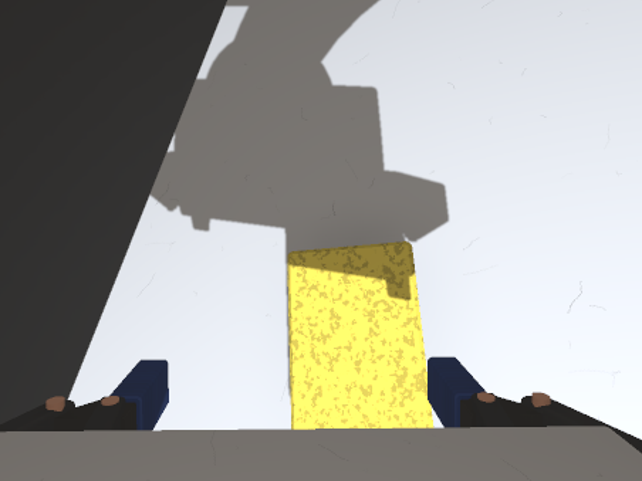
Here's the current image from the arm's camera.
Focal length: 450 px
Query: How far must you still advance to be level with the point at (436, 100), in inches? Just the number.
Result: 5.2
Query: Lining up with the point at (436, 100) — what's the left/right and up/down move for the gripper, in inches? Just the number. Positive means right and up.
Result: (3.4, 4.7)
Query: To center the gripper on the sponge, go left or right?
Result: right
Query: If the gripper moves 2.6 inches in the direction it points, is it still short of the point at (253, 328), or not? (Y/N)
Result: Y
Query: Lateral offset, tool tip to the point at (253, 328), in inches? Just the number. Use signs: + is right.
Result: -1.0
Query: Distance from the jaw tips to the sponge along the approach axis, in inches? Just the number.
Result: 2.4
